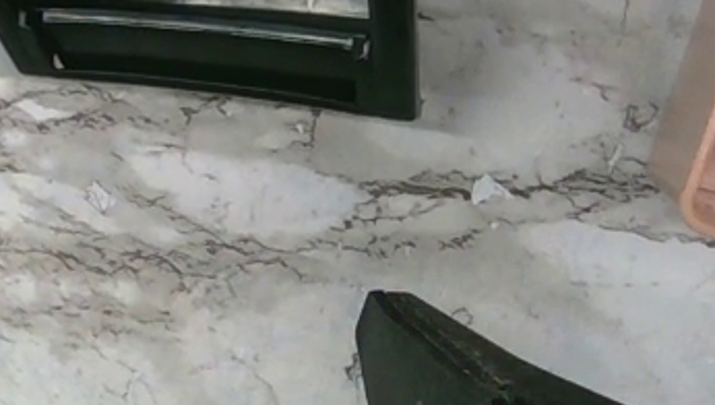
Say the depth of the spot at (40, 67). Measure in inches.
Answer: 9.9 in
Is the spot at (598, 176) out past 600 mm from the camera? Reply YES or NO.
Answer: NO
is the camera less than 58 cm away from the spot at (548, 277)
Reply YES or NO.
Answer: YES
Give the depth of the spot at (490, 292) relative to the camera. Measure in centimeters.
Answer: 26.7 cm
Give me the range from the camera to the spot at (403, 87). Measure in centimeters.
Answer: 22.7 cm
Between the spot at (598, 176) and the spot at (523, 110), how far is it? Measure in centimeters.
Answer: 2.6 cm
